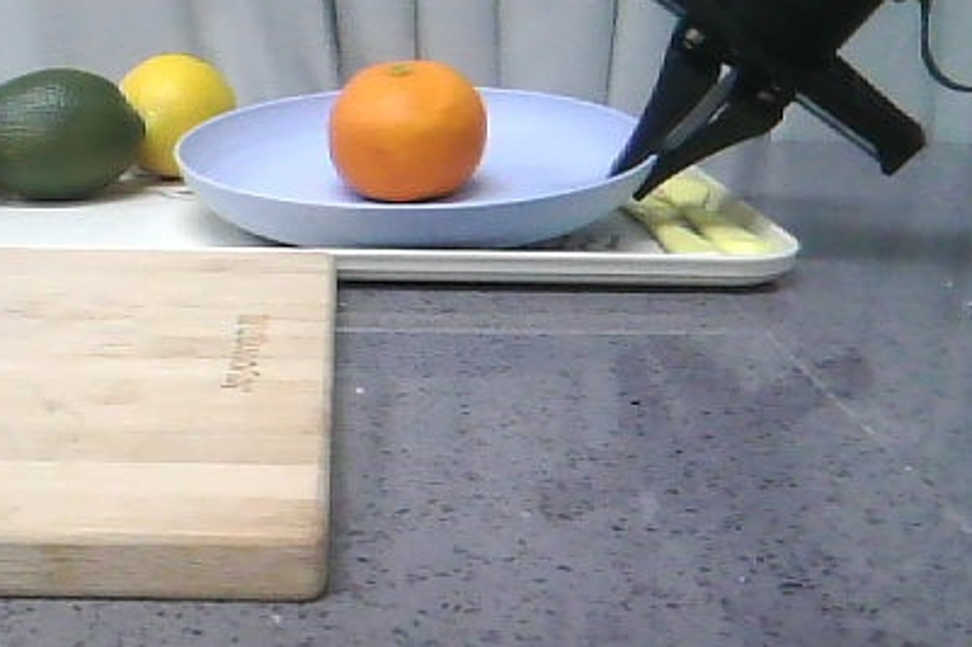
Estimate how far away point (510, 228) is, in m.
0.474
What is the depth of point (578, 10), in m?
0.788
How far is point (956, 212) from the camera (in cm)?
86.4
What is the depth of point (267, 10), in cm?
82.2
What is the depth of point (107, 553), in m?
0.258
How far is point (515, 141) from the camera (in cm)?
63.7
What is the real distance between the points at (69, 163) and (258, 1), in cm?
31.0
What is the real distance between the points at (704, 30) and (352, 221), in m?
0.164
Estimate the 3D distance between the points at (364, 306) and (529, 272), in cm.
6.7
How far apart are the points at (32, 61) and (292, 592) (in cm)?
66.4
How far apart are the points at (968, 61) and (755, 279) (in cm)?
50.4
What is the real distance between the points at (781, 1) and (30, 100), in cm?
34.4
